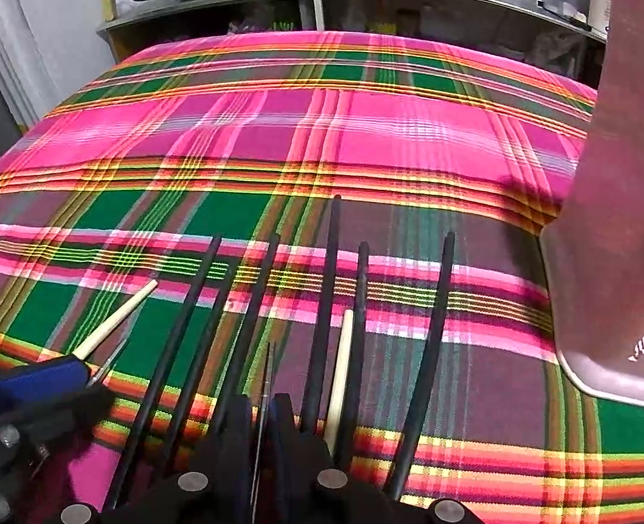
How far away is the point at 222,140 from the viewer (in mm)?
236

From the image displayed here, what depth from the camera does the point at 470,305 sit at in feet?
0.487

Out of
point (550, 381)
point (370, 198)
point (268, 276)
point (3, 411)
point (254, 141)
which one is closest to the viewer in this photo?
point (3, 411)

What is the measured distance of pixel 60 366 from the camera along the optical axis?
110 mm

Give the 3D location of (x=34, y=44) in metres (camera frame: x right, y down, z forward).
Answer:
(-0.815, -0.721, 0.755)

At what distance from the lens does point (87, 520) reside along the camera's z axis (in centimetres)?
5.0

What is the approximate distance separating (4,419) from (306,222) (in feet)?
0.501

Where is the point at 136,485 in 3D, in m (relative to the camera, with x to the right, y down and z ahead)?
(-0.062, 0.076, 0.101)

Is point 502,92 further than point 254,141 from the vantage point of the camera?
Yes

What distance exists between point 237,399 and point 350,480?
0.049m

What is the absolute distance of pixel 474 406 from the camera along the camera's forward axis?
0.120m

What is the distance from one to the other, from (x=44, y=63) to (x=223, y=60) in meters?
0.954

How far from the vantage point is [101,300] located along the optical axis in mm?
155

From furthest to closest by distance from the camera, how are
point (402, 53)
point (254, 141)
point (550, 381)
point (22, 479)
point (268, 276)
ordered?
point (402, 53)
point (254, 141)
point (268, 276)
point (550, 381)
point (22, 479)

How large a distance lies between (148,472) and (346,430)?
7.1 cm

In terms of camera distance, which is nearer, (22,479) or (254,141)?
(22,479)

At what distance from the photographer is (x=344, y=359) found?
133 mm

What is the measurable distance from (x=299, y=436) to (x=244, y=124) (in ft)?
0.715

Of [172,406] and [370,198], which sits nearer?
[172,406]

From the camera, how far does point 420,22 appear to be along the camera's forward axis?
1.165 meters

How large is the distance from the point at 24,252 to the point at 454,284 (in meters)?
0.241

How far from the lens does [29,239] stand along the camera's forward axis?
18.8 centimetres

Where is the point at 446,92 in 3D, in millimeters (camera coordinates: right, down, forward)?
(111, -146, 288)
